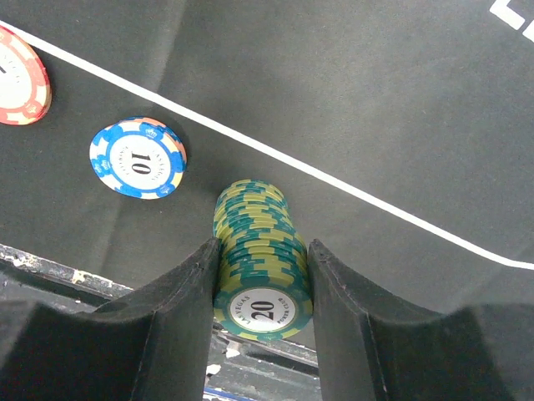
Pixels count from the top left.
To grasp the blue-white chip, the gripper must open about 4.8 cm.
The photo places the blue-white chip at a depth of 15.2 cm.
